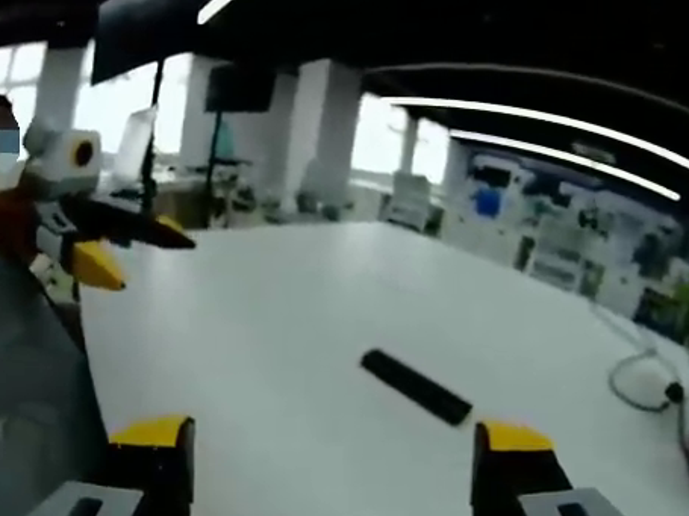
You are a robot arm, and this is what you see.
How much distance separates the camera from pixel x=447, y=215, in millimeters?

about 3008 millimeters

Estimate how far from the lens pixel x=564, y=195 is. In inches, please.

about 120.5 inches

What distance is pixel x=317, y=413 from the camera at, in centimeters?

about 29.4 centimeters

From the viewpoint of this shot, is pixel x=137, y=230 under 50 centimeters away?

yep

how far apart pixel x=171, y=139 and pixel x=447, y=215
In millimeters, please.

about 3211 millimeters

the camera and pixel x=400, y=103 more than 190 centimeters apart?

yep

